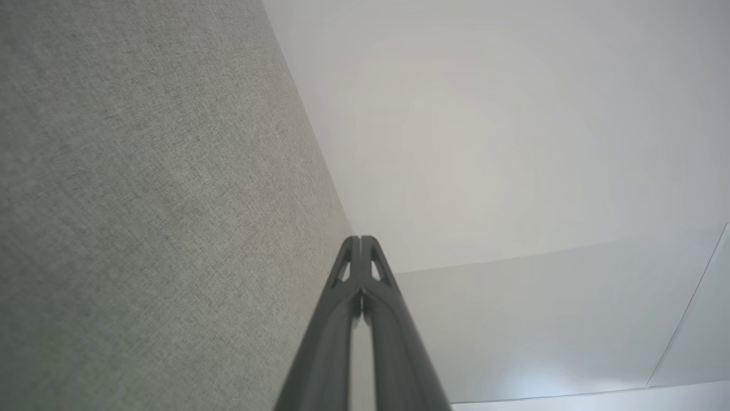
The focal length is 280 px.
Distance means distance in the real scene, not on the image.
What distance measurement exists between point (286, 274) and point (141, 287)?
0.123 m

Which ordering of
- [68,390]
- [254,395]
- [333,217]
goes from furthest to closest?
[333,217]
[254,395]
[68,390]

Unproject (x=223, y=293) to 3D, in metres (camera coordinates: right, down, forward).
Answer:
(-0.092, 0.063, 0.182)

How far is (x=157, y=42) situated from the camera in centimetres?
17.2

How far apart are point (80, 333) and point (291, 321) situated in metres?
0.151

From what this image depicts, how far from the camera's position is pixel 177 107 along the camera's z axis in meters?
0.176

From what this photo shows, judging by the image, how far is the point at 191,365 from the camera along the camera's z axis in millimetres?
152

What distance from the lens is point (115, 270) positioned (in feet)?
0.414

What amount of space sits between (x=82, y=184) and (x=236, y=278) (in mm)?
104

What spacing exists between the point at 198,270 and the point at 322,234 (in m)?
0.185

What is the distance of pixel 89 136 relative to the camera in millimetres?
125

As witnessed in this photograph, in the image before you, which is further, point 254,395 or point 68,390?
point 254,395

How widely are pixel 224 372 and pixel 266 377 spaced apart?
41 millimetres

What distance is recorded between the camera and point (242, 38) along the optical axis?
0.275 meters

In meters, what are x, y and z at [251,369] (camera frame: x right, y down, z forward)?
(-0.078, 0.119, 0.190)

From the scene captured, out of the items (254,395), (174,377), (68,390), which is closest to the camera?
(68,390)

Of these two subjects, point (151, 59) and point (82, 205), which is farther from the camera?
point (151, 59)

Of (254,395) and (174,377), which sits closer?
(174,377)

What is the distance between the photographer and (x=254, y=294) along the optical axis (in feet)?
0.679

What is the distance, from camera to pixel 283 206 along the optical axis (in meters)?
0.271

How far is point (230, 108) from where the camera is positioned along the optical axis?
0.751 feet

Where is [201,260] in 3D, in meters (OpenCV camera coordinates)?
(-0.100, 0.039, 0.171)

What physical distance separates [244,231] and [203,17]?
7.04 inches
